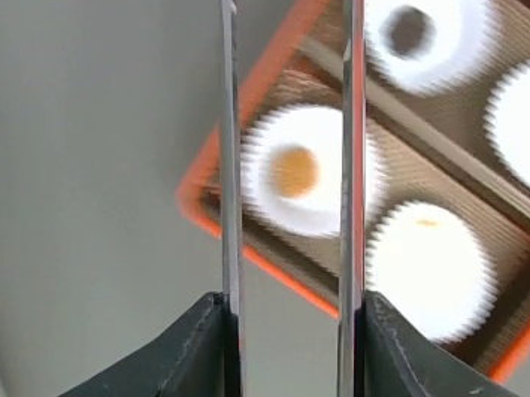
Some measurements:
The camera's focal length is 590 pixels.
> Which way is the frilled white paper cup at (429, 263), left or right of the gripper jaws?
right
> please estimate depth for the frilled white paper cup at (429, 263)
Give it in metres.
0.331
